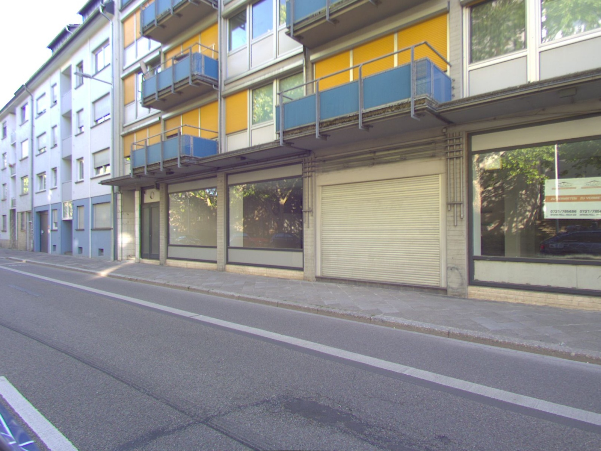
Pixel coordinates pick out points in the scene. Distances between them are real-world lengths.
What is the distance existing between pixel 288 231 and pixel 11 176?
28677mm

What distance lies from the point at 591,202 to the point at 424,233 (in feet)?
9.78

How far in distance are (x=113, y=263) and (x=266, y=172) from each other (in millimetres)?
10498

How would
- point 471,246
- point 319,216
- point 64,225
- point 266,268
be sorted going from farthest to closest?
point 64,225 > point 266,268 > point 319,216 > point 471,246

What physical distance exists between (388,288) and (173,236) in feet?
33.5

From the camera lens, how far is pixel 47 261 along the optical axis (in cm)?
2084

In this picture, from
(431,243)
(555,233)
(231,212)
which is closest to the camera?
(431,243)

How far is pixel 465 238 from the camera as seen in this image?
7762mm

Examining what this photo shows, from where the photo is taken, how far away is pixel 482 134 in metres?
7.65

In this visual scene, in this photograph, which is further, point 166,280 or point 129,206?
point 129,206

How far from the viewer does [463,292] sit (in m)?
7.81

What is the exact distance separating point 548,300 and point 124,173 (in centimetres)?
1781

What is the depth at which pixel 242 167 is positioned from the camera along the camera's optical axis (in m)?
12.1

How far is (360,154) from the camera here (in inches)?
376

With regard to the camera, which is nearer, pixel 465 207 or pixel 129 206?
pixel 465 207

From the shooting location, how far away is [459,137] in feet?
25.7

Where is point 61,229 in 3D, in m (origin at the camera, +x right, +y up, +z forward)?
(-15.68, -0.24, 24.30)

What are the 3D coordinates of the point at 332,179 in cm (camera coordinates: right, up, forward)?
(85, 120, 1006)

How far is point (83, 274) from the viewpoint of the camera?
49.4 feet

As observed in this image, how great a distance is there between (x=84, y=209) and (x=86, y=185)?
1.44 m

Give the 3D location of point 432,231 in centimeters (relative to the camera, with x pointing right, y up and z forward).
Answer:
(291, -13, 835)

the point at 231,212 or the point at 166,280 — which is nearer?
the point at 166,280

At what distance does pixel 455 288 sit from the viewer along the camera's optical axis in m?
7.92
